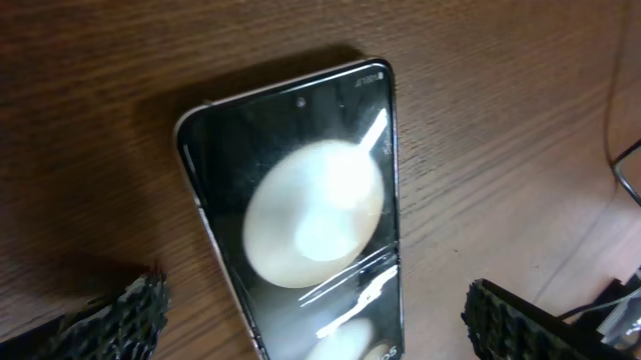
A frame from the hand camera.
**I'd like to know how much farther the surface at 492,61 is than the surface at 331,229 from where the camera is. Use cm. Tell me briefly.**
By about 3.3 cm.

**what is distance of the surface at 364,329 to the camera
Use cm. Answer in a sentence.**
It's 14.8 cm away.

**Which has the lower depth value, the surface at 585,58 or the surface at 202,177? Answer in a sentence.**
The nearer one is the surface at 202,177.

